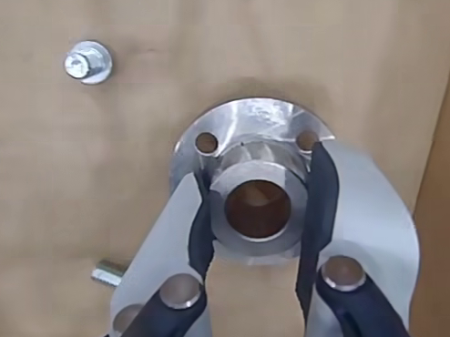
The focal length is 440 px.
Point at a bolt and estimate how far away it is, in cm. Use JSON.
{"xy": [87, 63], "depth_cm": 12.9}
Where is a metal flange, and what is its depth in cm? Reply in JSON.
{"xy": [250, 121], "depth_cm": 13.8}
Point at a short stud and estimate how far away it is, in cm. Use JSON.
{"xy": [106, 273], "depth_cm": 15.5}
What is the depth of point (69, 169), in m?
0.14
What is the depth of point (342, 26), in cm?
14.3
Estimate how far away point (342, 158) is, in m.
0.12
